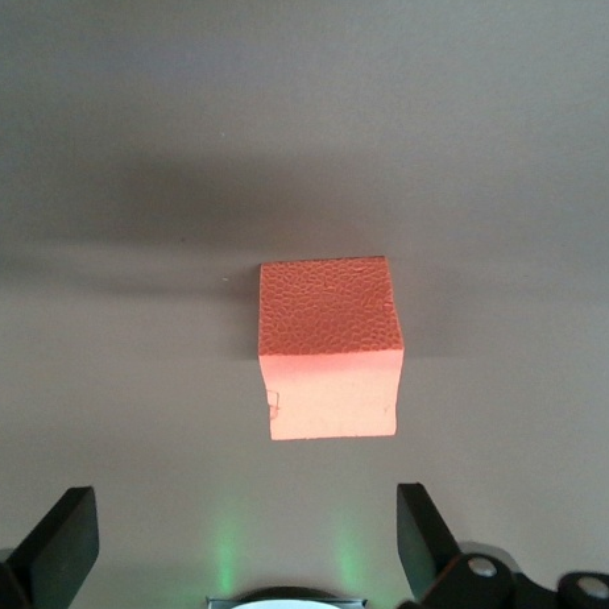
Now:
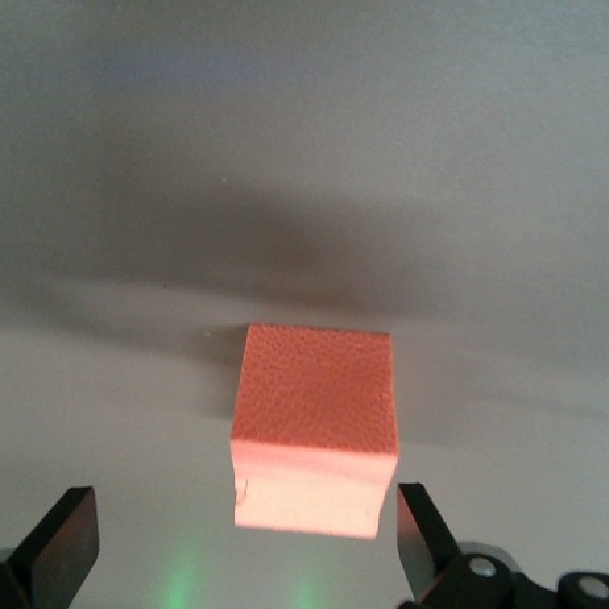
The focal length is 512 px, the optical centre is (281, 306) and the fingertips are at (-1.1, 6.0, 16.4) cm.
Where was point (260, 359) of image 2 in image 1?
[274, 290]
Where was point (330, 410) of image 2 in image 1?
[341, 322]
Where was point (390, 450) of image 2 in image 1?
[396, 346]
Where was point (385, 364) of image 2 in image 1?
[384, 280]
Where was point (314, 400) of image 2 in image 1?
[326, 316]
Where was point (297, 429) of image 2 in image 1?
[315, 341]
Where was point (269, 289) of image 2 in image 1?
[274, 229]
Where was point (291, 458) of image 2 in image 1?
[313, 364]
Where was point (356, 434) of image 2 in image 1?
[365, 338]
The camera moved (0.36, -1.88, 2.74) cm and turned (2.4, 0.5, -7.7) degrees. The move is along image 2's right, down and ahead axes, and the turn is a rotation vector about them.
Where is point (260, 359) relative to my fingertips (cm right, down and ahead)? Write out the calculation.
Match in image 1: (274, 290)
Lens distortion: small
Without the rotation = (274, 290) rotated by (-2.4, -0.5, 7.7) degrees = (270, 310)
Shift in y = 310 - 359 = -49 px
Pixels from centre = 310 - 306 = 4 px
Depth = (focal length × move down - pixels from centre × move ahead) / shift = (512 × (-1.88) - 4 × 2.74) / (-49) = (-962.56 - 10.96) / (-49) = -973.52 / (-49) = 19.9 cm
Right of the camera = (x - centre x) × depth / focal length = (260 - 281) × 19.9 / 512 = -0.8 cm
Down from the camera = (y - centre y) × depth / focal length = (359 - 306) × 19.9 / 512 = 2.1 cm
Offset = (right, down, depth) - fingertips = (-0.8, 2.1, 19.9) - (-1.1, 6.0, 16.4) = (0.3, -3.9, 3.5) cm
Would closing now pinch that exact spot? no
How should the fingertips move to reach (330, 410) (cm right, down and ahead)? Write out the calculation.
Match in image 1: (341, 322)
Lens distortion: small
Without the rotation = (341, 322) rotated by (-2.4, -0.5, 7.7) degrees = (333, 351)
Shift in y = 351 - 410 = -59 px
Pixels from centre = 351 - 306 = 45 px
Depth = (focal length × move down - pixels from centre × move ahead) / shift = (512 × (-1.88) - 45 × 2.74) / (-59) = (-962.56 - 123.3) / (-59) = -1085.86 / (-59) = 18.4 cm
Right of the camera = (x - centre x) × depth / focal length = (330 - 281) × 18.4 / 512 = 1.8 cm
Down from the camera = (y - centre y) × depth / focal length = (410 - 306) × 18.4 / 512 = 3.7 cm
Offset = (right, down, depth) - fingertips = (1.8, 3.7, 18.4) - (-1.1, 6.0, 16.4) = (2.9, -2.3, 2.0) cm
Would closing now pinch that exact spot? no
